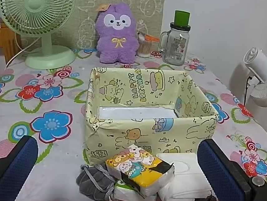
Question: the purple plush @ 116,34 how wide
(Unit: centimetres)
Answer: 12.9 cm

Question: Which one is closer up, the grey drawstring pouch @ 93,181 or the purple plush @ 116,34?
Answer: the grey drawstring pouch

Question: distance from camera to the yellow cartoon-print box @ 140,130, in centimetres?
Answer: 24.0 cm

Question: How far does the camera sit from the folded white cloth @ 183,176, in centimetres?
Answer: 21.1 cm

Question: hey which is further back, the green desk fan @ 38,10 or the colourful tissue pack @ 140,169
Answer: the green desk fan

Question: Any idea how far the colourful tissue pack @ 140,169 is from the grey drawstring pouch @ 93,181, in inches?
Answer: 2.6 in

